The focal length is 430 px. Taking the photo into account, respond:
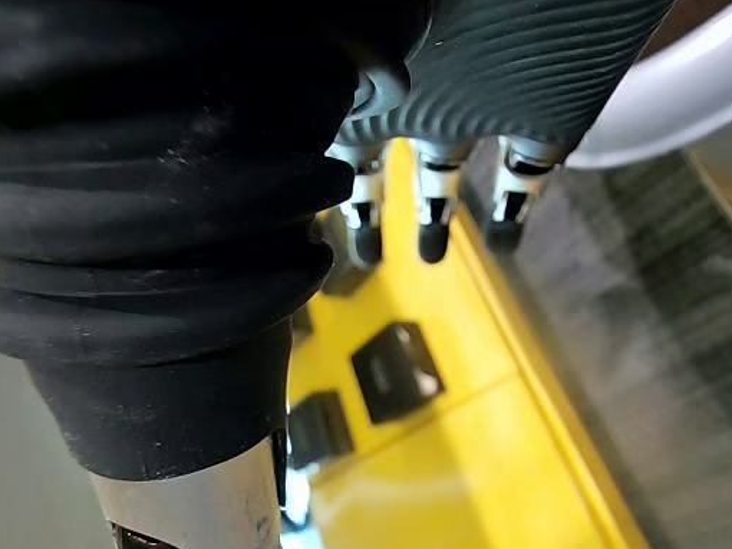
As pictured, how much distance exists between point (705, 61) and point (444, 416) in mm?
467

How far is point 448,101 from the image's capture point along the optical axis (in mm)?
95

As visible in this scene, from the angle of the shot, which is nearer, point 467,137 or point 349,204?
point 467,137

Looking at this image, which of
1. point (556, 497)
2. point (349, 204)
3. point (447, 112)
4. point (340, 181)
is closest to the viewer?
point (340, 181)

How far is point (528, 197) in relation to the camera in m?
0.156

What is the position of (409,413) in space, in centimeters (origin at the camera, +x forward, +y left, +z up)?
(54.0, -5.7, -17.8)

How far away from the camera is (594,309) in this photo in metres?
0.602

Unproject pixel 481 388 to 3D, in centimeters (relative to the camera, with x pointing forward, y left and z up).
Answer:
(50.8, -13.9, -13.8)

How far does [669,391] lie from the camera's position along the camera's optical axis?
52.6 centimetres

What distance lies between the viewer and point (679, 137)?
0.506ft

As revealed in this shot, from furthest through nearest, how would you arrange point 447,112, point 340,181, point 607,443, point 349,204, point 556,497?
point 607,443 → point 556,497 → point 349,204 → point 447,112 → point 340,181

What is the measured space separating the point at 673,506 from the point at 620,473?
66 millimetres

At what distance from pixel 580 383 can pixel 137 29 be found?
2.218 feet

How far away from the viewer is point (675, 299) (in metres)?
0.535

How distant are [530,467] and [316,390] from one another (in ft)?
1.212

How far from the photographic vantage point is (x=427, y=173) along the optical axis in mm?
158

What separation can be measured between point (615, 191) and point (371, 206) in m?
0.560

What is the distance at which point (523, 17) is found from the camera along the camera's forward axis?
0.240 feet

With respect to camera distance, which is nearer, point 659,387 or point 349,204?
point 349,204

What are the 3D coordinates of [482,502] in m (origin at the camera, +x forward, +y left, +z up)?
(0.490, -0.139, -0.270)

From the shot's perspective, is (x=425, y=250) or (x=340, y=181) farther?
(x=425, y=250)

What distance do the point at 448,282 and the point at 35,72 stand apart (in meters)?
0.535

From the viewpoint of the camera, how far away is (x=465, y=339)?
52.9 centimetres
